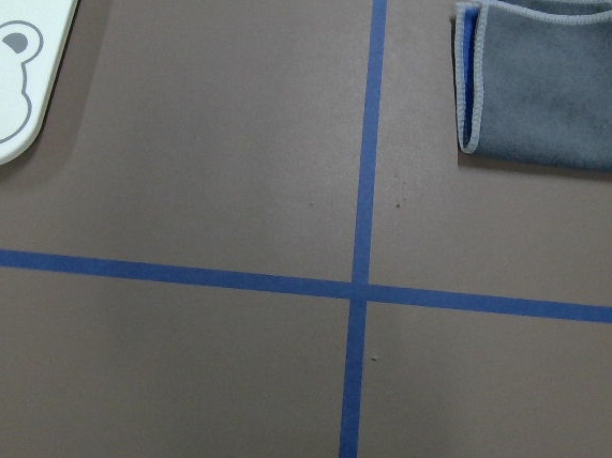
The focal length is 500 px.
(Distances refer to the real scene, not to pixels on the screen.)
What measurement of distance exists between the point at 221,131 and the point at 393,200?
0.12 metres

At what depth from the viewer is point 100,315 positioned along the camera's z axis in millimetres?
283

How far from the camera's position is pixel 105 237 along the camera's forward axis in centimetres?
29.6

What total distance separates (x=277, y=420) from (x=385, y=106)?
20.7 cm

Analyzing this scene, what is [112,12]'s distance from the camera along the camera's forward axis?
0.34m

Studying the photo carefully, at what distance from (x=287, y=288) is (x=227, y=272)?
37mm

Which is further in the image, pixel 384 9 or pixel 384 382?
pixel 384 9

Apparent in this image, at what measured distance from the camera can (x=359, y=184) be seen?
1.022 ft

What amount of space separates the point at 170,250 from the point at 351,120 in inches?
5.56

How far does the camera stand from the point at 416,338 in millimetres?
285

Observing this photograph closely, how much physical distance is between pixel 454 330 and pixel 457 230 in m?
0.06

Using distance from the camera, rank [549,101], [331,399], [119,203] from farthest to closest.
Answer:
[549,101] → [119,203] → [331,399]

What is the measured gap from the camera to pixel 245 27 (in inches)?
13.50

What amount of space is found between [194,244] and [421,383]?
6.08 inches

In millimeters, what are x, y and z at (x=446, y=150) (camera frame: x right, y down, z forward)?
(91, -51, 321)

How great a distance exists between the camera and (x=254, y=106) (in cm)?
32.5

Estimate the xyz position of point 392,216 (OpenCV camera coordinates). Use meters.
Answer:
(0.054, -0.008, 0.306)

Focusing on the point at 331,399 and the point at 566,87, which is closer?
the point at 331,399

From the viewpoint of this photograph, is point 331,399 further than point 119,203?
No

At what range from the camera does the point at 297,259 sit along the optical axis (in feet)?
0.97

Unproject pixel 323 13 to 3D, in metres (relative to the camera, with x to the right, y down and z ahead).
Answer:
(0.012, -0.151, 0.349)

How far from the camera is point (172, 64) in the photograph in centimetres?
33.2

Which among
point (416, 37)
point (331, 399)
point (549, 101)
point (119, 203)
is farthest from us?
point (416, 37)
